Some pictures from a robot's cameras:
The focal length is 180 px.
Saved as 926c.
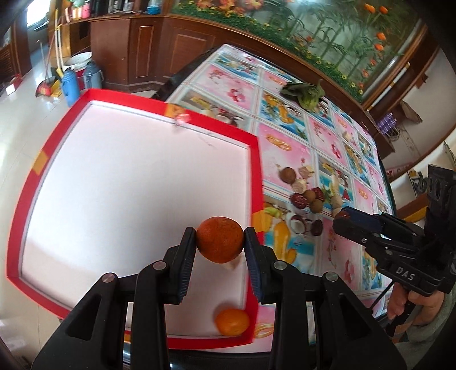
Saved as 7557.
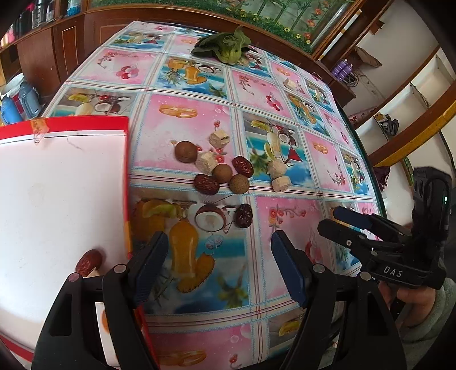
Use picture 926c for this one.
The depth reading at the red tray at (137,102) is 7.8 in.
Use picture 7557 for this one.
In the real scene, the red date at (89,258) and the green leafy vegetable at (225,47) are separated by 16.7 in, point to point.
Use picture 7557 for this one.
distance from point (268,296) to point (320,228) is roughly 3.7 in
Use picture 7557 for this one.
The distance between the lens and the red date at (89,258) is 4.2 in.
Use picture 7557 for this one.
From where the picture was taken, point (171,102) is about 8.9 in away.
